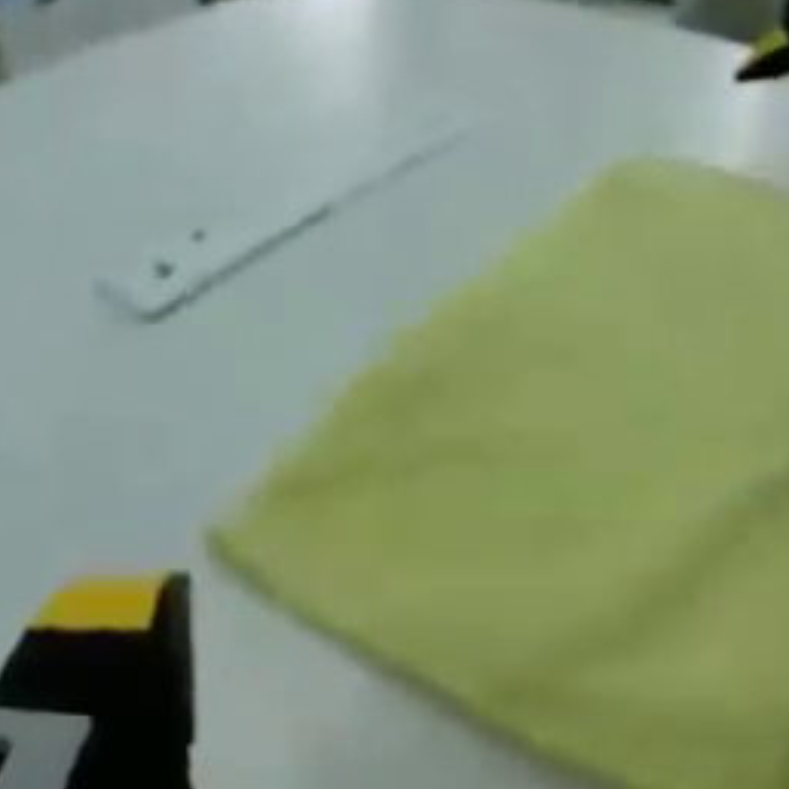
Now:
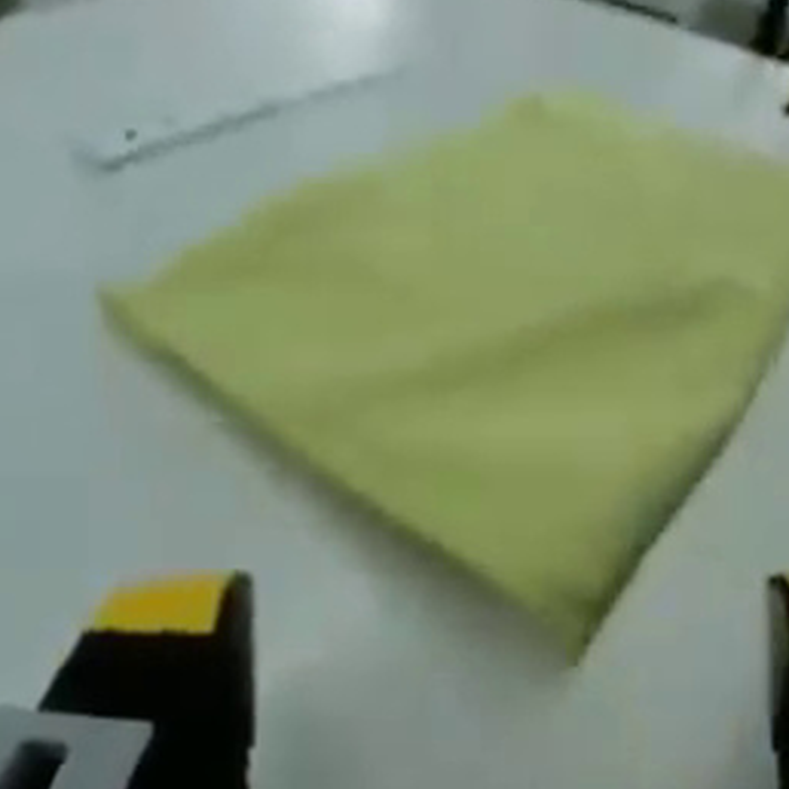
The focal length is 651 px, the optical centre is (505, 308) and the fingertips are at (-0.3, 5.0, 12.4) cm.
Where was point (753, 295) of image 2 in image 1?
out of view
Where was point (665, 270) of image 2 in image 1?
out of view
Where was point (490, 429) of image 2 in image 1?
[699, 666]
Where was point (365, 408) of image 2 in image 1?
[575, 669]
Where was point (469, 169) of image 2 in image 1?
[579, 289]
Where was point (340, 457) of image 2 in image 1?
[573, 740]
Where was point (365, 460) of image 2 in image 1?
[602, 740]
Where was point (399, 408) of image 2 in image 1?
[604, 662]
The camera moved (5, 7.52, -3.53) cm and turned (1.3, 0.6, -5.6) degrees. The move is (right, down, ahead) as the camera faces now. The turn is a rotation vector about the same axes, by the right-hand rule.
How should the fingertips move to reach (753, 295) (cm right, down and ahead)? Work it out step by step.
Same point in image 1: out of view, so can't triangulate
Depth by eye ~ 28.5 cm
Right of the camera ~ 11.5 cm
Down from the camera ~ -0.6 cm
From the fingertips = (right, down, depth) - fingertips = (11.5, -0.6, 28.5) - (-0.3, 5.0, 12.4) = (11.8, -5.6, 16.1) cm
Would closing now pinch that exact spot? no
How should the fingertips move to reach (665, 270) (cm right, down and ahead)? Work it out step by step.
Same point in image 1: out of view, so can't triangulate
Depth by eye ~ 28.5 cm
Right of the camera = (x - centre x) * depth / focal length = (665 - 505) * 28.5 / 651 = 7.0 cm
Down from the camera = (y - centre y) * depth / focal length = (270 - 308) * 28.5 / 651 = -1.7 cm
From the fingertips = (right, down, depth) - fingertips = (7.0, -1.7, 28.5) - (-0.3, 5.0, 12.4) = (7.3, -6.7, 16.1) cm
Would closing now pinch that exact spot? no
